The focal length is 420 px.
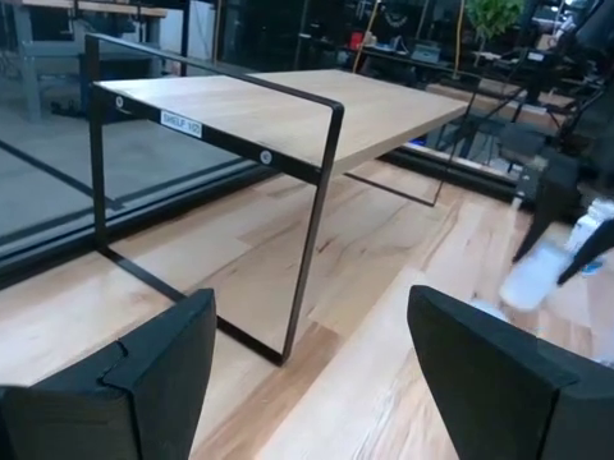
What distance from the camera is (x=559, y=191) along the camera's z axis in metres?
0.345

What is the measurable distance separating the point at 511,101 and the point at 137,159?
215.6cm

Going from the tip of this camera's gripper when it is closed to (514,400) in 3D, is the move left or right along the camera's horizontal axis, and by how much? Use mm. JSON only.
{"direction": "right", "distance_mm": 32}

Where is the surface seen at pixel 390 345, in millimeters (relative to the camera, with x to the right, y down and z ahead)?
(65, 92, 334)

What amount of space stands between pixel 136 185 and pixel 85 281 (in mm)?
2131

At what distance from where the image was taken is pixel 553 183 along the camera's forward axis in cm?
34.6

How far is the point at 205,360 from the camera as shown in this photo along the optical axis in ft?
0.298

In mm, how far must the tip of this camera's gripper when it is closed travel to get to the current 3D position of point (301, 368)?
198

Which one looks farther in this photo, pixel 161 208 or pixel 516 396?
pixel 161 208

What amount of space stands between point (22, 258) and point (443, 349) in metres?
0.332

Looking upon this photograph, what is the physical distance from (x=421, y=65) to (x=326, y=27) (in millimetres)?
920

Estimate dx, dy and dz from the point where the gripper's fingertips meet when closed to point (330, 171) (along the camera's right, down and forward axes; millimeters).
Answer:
(11, -52, 119)

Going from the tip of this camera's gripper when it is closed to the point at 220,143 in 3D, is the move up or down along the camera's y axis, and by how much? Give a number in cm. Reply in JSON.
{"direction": "up", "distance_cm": 7.4}

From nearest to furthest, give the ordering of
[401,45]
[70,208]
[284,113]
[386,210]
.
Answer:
[284,113], [386,210], [70,208], [401,45]

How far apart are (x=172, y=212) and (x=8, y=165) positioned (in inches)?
95.34

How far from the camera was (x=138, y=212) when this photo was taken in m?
0.404

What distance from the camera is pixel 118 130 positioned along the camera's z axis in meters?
3.079

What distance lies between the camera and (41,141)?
103.61 inches

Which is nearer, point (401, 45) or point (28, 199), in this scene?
point (28, 199)

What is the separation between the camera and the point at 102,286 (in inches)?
12.66

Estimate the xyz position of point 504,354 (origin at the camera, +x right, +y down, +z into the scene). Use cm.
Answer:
(3.2, 2.1, 7.1)

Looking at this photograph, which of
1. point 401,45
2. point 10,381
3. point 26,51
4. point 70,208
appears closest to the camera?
point 10,381

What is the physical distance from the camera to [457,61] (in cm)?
293.3

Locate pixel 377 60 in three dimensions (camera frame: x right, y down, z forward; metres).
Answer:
(0.567, -1.379, 3.436)

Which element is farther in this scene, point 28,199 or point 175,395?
point 28,199

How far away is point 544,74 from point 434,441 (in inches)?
81.72

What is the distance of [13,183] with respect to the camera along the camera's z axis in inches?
81.39
